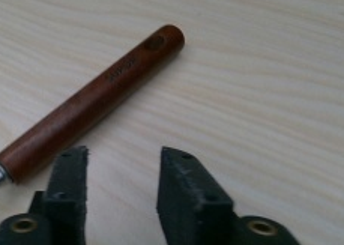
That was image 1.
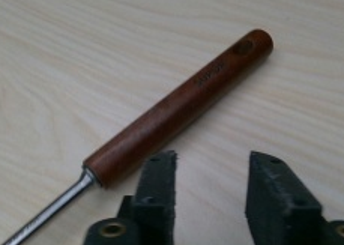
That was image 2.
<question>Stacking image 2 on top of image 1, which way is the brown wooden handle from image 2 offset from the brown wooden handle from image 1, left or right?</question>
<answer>right</answer>
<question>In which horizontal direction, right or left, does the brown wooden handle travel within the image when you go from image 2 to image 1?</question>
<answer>left</answer>
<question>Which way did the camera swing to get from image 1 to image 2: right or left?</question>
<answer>left</answer>
